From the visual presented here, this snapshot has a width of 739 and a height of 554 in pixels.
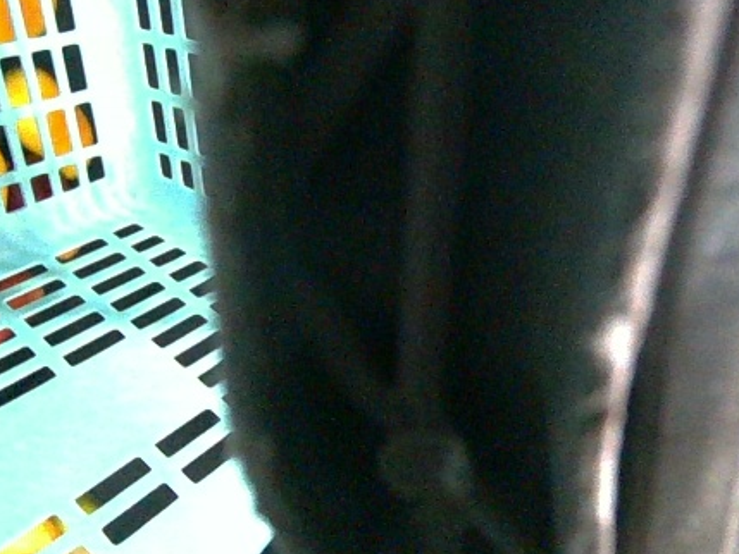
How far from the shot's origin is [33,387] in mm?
247

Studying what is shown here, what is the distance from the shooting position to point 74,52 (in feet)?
0.981

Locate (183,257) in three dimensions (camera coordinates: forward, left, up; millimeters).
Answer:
(316, 84, 9)

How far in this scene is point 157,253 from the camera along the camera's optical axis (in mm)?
315

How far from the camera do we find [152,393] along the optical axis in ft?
0.809

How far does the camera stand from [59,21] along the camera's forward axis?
0.943ft

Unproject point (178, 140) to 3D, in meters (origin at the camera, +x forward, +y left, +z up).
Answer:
(0.317, 0.088, 0.063)

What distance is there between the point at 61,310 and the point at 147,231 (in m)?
0.063

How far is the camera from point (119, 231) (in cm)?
33.0

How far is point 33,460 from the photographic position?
222 mm

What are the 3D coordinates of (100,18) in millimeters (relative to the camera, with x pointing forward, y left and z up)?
(291, 114, 110)

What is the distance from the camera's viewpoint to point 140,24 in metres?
0.301

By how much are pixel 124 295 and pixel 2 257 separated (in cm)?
5.9

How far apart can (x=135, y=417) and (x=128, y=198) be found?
13.5 cm

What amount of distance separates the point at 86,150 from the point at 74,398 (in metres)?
0.122

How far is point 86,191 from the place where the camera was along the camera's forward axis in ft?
1.045
